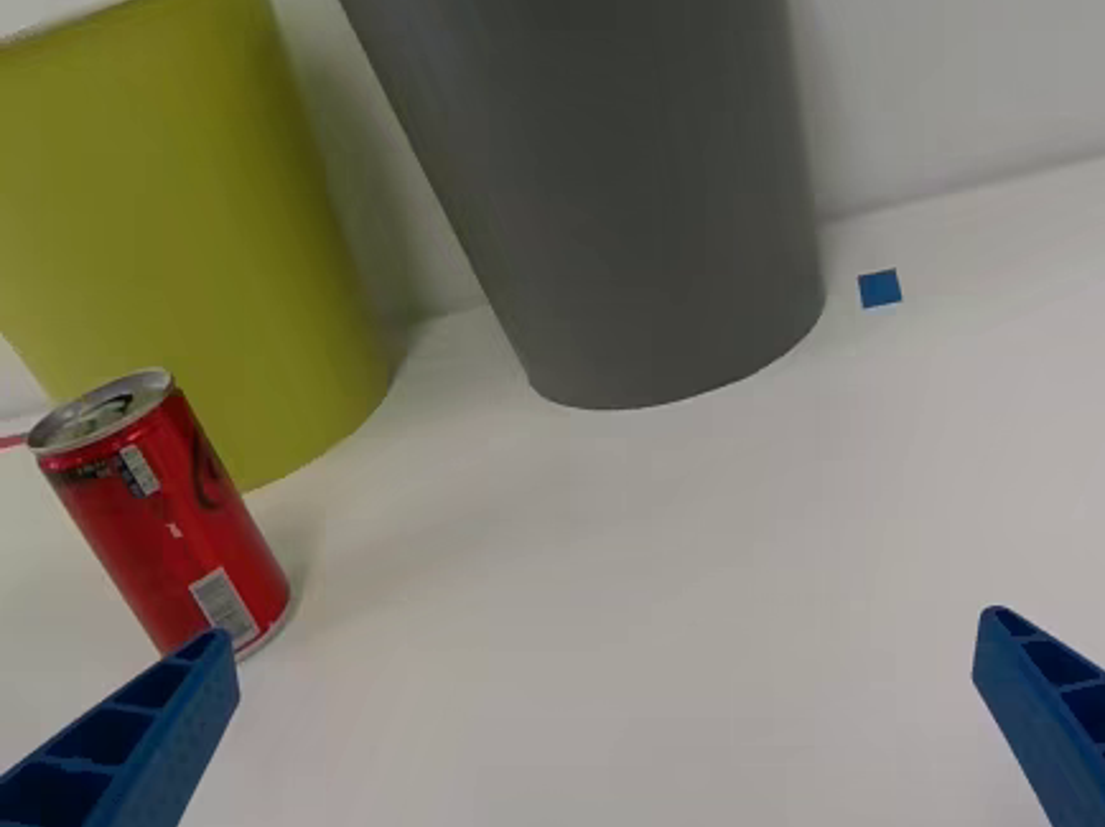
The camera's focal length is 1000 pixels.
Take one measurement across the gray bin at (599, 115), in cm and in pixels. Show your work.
Real size ≈ 16.8 cm
Edges: (427, 178), (796, 62)
Size in the image = √((796 − 427)² + (178 − 62)²) = 387 px
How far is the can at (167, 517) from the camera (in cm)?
36.7
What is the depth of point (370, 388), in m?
0.537
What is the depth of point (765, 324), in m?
0.449
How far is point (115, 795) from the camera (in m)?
0.121
